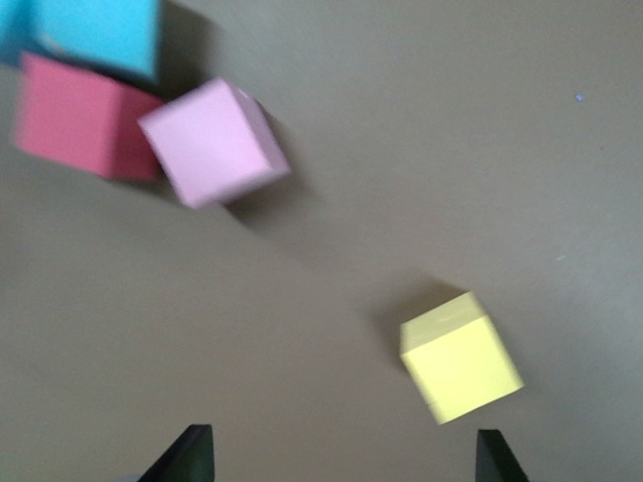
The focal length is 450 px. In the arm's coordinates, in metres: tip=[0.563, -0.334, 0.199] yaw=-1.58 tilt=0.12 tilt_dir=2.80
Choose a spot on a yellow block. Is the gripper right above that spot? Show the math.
Yellow block: at (458, 363)
Where the gripper would land: (370, 308)
Gap right in the image ≈ 0.062 m
Gap up in the image ≈ -0.022 m
Image right, in the arm's axes = (cos(yaw), sin(yaw)) = (cos(-1.58), sin(-1.58)) = (-0.009, -1.000)
Image up, in the arm's axes = (-sin(yaw), cos(yaw)) = (1.000, -0.009)
Move = gap right * image right + gap up * image up = 0.062 * (-0.009, -1.000) + (-0.022) * (1.000, -0.009) = (-0.023, -0.062) m
Target = tip + move = (0.563, -0.334) + (-0.023, -0.062) = (0.540, -0.396) m
Distance to move = sqrt((-0.023)^2 + (-0.062)^2) = 0.066 m
Lined up (within 0.02 m)? 0.066 >= 0.02, so no
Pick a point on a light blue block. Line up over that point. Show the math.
Light blue block: at (106, 35)
Where the gripper would land: (370, 308)
Gap right in the image ≈ -0.154 m
Gap up in the image ≈ 0.189 m
Image right, in the arm's axes = (cos(yaw), sin(yaw)) = (cos(-1.58), sin(-1.58)) = (-0.009, -1.000)
Image up, in the arm's axes = (-sin(yaw), cos(yaw)) = (1.000, -0.009)
Move = gap right * image right + gap up * image up = -0.154 * (-0.009, -1.000) + 0.189 * (1.000, -0.009) = (0.190, 0.152) m
Target = tip + move = (0.563, -0.334) + (0.190, 0.152) = (0.753, -0.182) m
Distance to move = sqrt(0.190^2 + 0.152^2) = 0.243 m
Lined up before the move (within 0.02 m)? 0.243 >= 0.02, so no
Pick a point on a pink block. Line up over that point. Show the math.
Pink block: at (78, 115)
Where the gripper would land: (370, 308)
Gap right in the image ≈ -0.181 m
Gap up in the image ≈ 0.144 m
Image right, in the arm's axes = (cos(yaw), sin(yaw)) = (cos(-1.58), sin(-1.58)) = (-0.009, -1.000)
Image up, in the arm's axes = (-sin(yaw), cos(yaw)) = (1.000, -0.009)
Move = gap right * image right + gap up * image up = -0.181 * (-0.009, -1.000) + 0.144 * (1.000, -0.009) = (0.146, 0.180) m
Target = tip + move = (0.563, -0.334) + (0.146, 0.180) = (0.709, -0.154) m
Distance to move = sqrt(0.146^2 + 0.180^2) = 0.232 m
Lined up before the move (within 0.02 m)? 0.232 >= 0.02, so no
